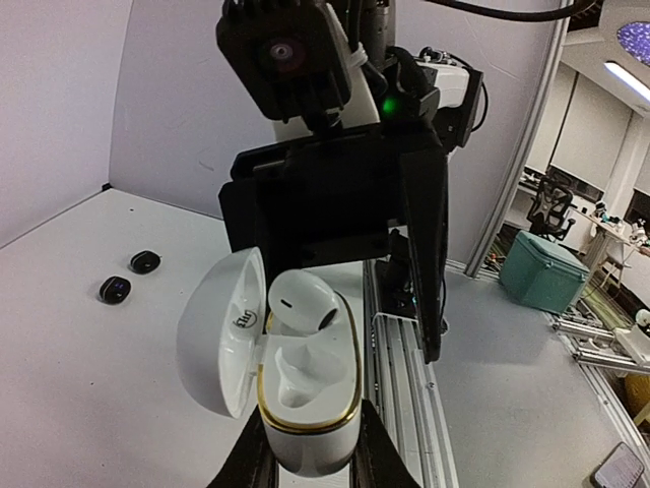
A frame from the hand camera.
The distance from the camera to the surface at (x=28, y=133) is 501mm.
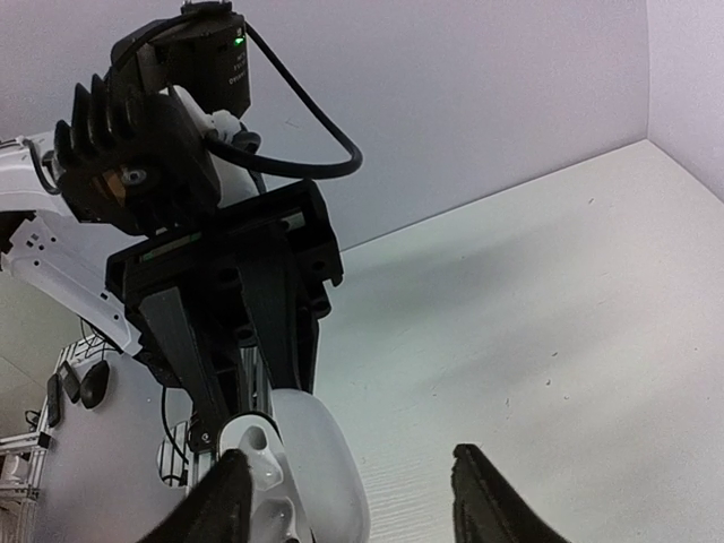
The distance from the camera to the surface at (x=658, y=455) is 260mm.
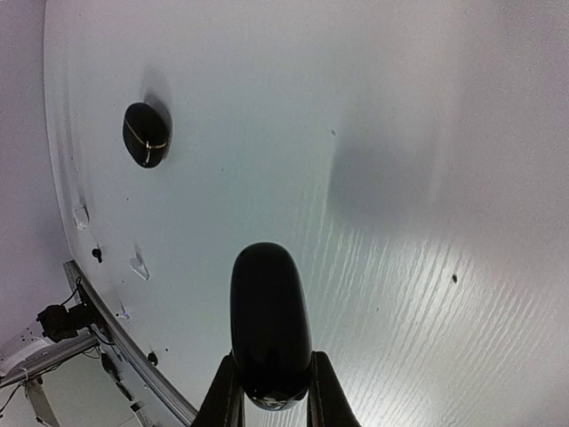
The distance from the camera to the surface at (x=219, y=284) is 237mm.
